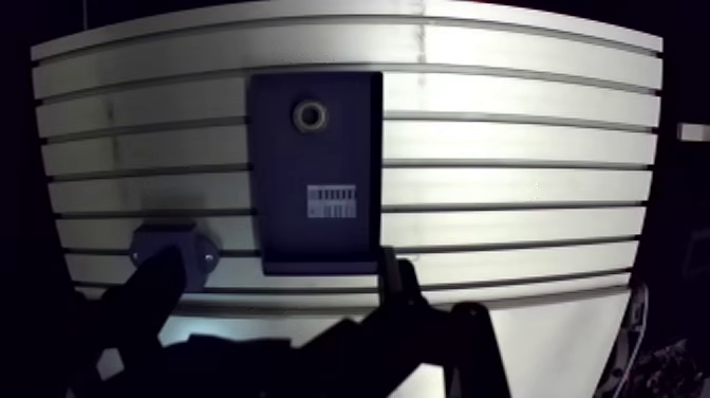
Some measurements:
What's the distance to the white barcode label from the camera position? 42.6 cm.
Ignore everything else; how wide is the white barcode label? 3.4 cm.
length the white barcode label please 5.1 cm.
